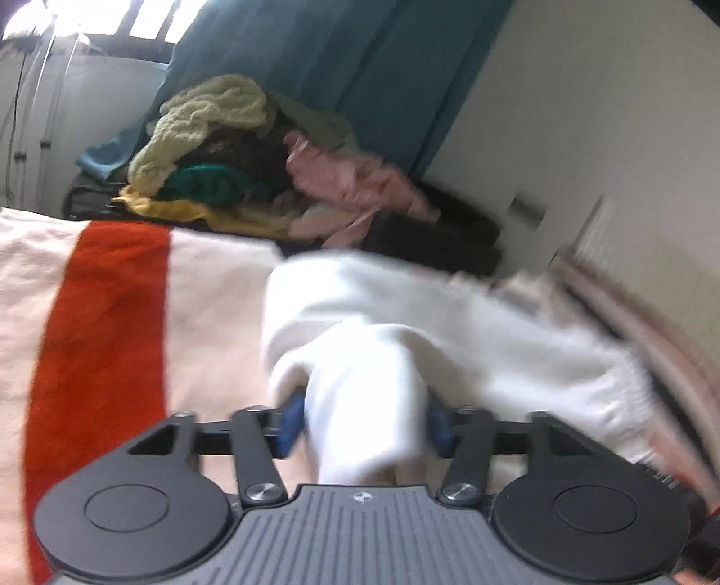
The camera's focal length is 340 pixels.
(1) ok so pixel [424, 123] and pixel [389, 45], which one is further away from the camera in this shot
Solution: Pixel [424, 123]
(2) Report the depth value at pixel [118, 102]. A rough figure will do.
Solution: 81 centimeters
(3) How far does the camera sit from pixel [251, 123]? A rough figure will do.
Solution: 88 centimeters
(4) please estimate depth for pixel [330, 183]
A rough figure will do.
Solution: 97 centimeters
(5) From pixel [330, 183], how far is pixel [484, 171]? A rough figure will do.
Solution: 80 centimeters
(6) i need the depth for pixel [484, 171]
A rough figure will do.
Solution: 136 centimeters
